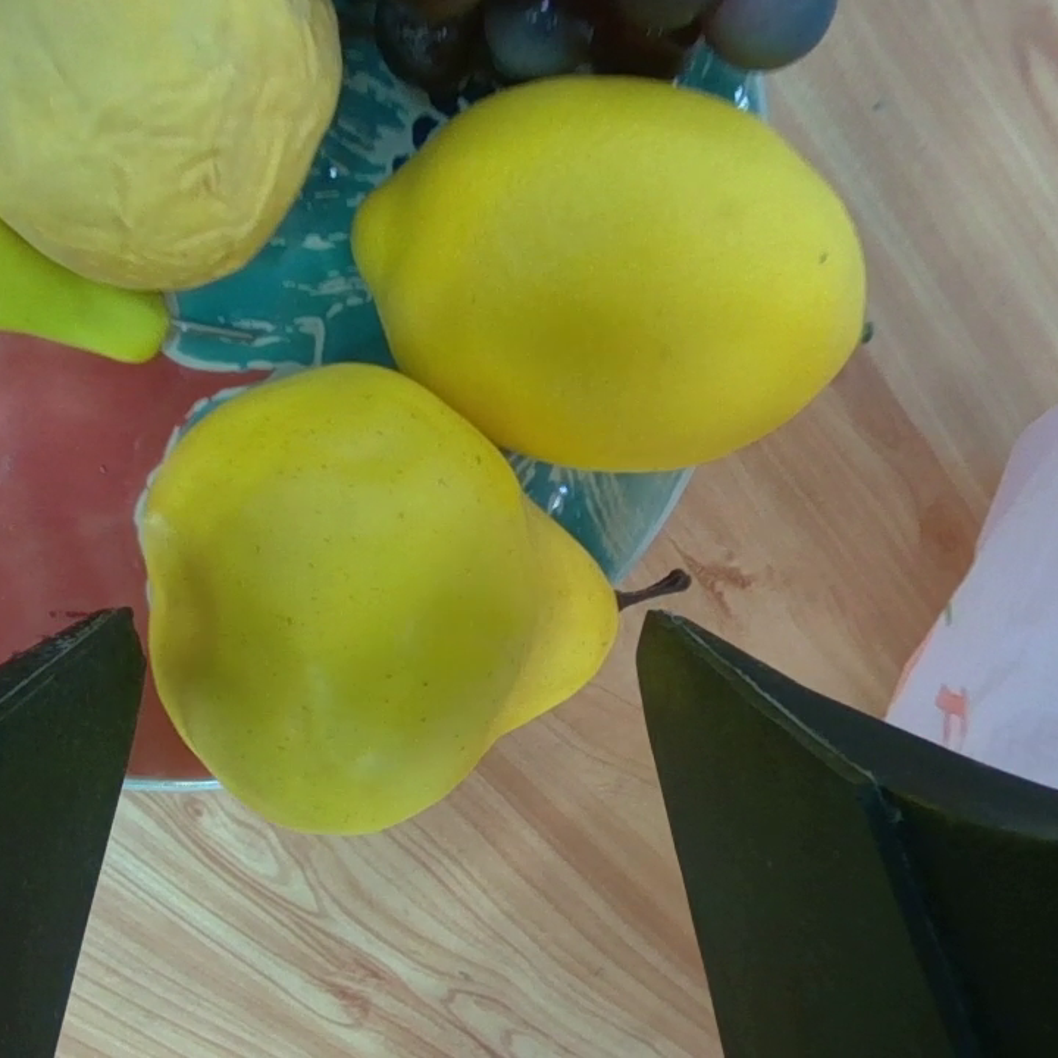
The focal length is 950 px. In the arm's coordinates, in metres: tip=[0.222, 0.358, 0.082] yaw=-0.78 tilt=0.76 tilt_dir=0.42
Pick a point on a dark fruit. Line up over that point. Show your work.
Dark fruit: at (428, 49)
Spot straight below the gripper: (389, 634)
Gap right in the picture ~ 0.016 m
Gap up in the picture ~ 0.093 m
Picture right, in the arm's axes = (cos(yaw), sin(yaw)) = (cos(-0.78), sin(-0.78)) = (0.711, -0.703)
Picture up, in the arm's axes = (-sin(yaw), cos(yaw)) = (0.703, 0.711)
Move = gap right * picture right + gap up * picture up = 0.016 * (0.711, -0.703) + 0.093 * (0.703, 0.711) = (0.077, 0.055) m
Goal = tip + move = (0.222, 0.358) + (0.077, 0.055) = (0.299, 0.413) m
Distance to move = sqrt(0.077**2 + 0.055**2) = 0.095 m
Lined up before moving (within 0.02 m)? 0.095 >= 0.02, so no
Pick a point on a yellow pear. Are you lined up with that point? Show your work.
Yellow pear: at (382, 607)
Spot straight below the gripper: (389, 634)
Gap right in the picture ~ -0.006 m
Gap up in the picture ~ 0.009 m
Picture right, in the arm's axes = (cos(yaw), sin(yaw)) = (cos(-0.78), sin(-0.78)) = (0.711, -0.703)
Picture up, in the arm's axes = (-sin(yaw), cos(yaw)) = (0.703, 0.711)
Move = gap right * picture right + gap up * picture up = -0.006 * (0.711, -0.703) + 0.009 * (0.703, 0.711) = (0.002, 0.011) m
Goal = tip + move = (0.222, 0.358) + (0.002, 0.011) = (0.224, 0.369) m
Distance to move = sqrt(0.002**2 + 0.011**2) = 0.011 m
Lined up (within 0.02 m)? 0.011 < 0.02, so yes
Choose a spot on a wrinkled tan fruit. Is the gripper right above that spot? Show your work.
Wrinkled tan fruit: at (141, 108)
Spot straight below the gripper: (389, 634)
Gap right in the picture ~ -0.034 m
Gap up in the picture ~ 0.075 m
Picture right, in the arm's axes = (cos(yaw), sin(yaw)) = (cos(-0.78), sin(-0.78)) = (0.711, -0.703)
Picture up, in the arm's axes = (-sin(yaw), cos(yaw)) = (0.703, 0.711)
Move = gap right * picture right + gap up * picture up = -0.034 * (0.711, -0.703) + 0.075 * (0.703, 0.711) = (0.029, 0.077) m
Goal = tip + move = (0.222, 0.358) + (0.029, 0.077) = (0.251, 0.435) m
Distance to move = sqrt(0.029**2 + 0.077**2) = 0.082 m
Lined up (within 0.02 m)? 0.082 >= 0.02, so no
